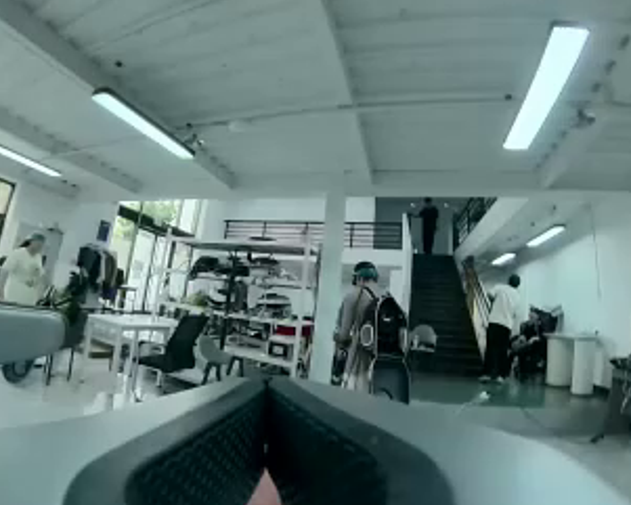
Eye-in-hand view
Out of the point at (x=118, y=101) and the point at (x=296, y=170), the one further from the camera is the point at (x=296, y=170).
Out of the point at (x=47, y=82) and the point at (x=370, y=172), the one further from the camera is the point at (x=370, y=172).
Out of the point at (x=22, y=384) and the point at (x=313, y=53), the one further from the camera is the point at (x=22, y=384).
